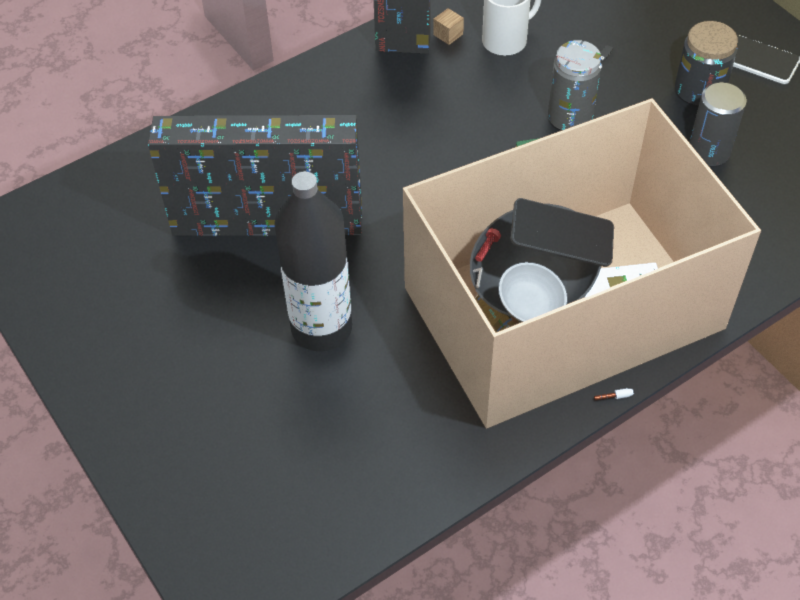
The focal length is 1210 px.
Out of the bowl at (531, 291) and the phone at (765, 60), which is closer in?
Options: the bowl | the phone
the bowl
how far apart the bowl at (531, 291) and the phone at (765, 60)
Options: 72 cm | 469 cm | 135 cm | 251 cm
72 cm
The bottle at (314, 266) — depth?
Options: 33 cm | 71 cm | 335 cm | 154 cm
154 cm
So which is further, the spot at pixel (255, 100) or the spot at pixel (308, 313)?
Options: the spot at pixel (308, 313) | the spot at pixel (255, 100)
the spot at pixel (255, 100)
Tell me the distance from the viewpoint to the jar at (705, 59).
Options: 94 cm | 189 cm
189 cm
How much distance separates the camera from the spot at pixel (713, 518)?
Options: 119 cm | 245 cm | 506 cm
245 cm
